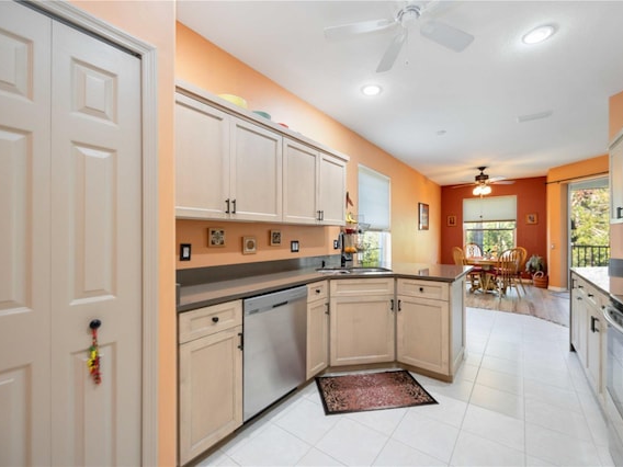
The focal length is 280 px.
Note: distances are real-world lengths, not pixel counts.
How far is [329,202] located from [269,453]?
2042mm

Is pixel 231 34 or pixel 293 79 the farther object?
pixel 293 79

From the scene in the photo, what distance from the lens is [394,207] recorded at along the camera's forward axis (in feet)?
16.7

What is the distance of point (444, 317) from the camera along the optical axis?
7.43 ft

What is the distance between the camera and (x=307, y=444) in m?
1.68

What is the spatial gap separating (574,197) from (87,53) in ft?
25.7

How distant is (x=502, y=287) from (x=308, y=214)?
15.2 feet

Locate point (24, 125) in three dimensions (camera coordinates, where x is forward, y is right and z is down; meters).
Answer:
(0.97, -0.94, -0.36)

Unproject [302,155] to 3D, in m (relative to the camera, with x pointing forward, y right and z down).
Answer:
(2.51, -0.07, -0.70)

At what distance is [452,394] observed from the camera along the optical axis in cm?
215

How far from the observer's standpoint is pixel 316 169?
8.73 ft

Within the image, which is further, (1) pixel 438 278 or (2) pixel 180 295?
(1) pixel 438 278

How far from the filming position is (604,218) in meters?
5.33

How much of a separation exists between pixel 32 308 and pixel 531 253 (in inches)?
332

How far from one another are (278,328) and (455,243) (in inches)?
281

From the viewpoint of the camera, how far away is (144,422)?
48.8 inches

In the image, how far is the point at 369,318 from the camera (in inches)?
98.6

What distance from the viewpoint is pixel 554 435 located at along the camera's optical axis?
166 centimetres

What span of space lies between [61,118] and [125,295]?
0.69 m

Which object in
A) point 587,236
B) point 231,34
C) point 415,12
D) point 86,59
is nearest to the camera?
point 86,59

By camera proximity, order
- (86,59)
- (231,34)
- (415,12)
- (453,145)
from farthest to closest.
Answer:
(453,145)
(231,34)
(415,12)
(86,59)

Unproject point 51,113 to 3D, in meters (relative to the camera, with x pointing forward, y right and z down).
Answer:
(1.01, -0.90, -0.42)

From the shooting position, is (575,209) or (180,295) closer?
(180,295)
